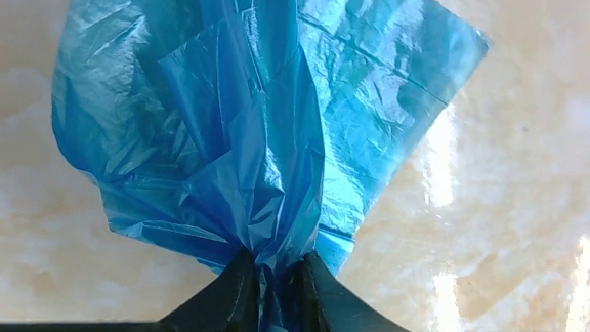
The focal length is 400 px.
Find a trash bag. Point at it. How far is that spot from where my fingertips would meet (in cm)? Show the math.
Where the fingertips would meet: pixel (279, 256), depth ≈ 14.9 cm
Trash bag: pixel (243, 100), depth ≈ 11.7 cm
Ahead = object depth - fingertip depth = 11.7 - 14.9 = -3.2 cm
Right of the fingertips ≈ -1.1 cm
Down from the fingertips ≈ -4.9 cm
Total distance = sqrt(ahead^2 + right^2 + down^2) = sqrt((-3.2)^2 + (-1.1)^2 + (-4.9)^2) = 6.0 cm
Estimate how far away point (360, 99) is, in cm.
13.0
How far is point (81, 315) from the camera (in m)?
0.16
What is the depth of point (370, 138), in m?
0.14
